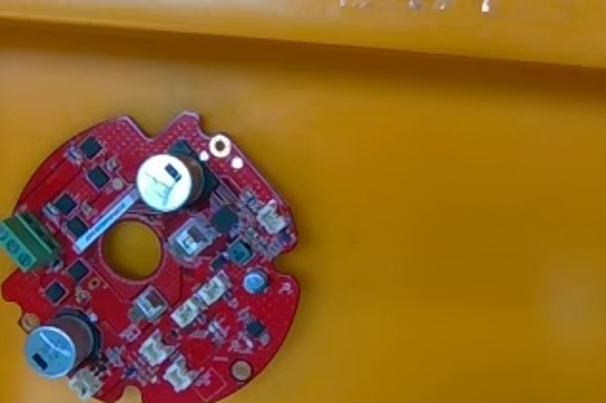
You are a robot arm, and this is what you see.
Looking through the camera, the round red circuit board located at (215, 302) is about 23.4 centimeters away.
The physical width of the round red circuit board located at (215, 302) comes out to 9.1 centimeters.
